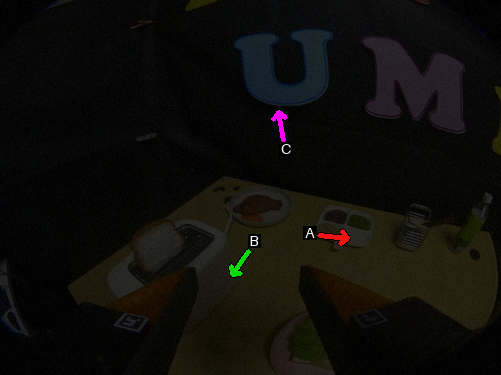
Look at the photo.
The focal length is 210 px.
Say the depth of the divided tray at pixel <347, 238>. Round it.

48 cm.

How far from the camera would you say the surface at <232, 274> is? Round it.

36 cm.

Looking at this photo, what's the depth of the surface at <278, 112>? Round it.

66 cm.

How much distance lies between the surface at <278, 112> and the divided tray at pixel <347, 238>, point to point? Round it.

50 cm.

